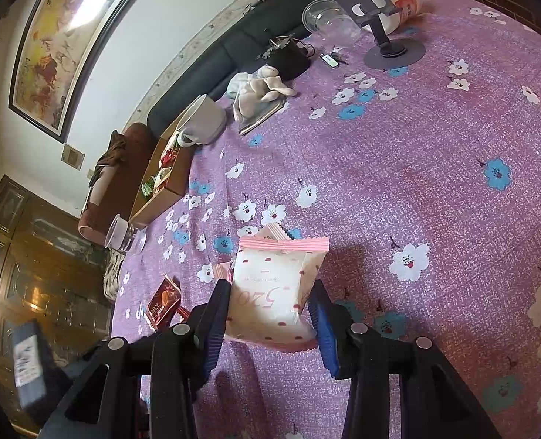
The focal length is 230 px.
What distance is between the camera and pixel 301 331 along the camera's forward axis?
95mm

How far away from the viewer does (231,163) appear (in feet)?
0.92

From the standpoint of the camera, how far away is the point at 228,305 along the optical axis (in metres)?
0.10

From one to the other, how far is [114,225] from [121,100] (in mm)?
1613

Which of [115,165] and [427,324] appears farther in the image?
[115,165]

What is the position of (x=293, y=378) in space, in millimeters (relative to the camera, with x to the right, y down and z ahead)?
(16, 103, 121)

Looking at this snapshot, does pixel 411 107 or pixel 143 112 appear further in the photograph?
pixel 143 112

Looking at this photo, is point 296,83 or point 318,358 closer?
point 318,358

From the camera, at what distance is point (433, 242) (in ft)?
0.34

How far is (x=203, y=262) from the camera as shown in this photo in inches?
9.17

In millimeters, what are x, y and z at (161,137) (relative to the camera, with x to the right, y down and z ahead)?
(-322, -246, 591)

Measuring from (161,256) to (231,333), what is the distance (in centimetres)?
26.1

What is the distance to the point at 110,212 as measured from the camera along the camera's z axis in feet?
3.71

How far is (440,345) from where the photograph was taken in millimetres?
78

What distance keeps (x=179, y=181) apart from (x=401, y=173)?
1.101ft

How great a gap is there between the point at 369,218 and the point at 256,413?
0.527ft

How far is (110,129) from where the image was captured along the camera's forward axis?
1535mm

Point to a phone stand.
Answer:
(391,47)
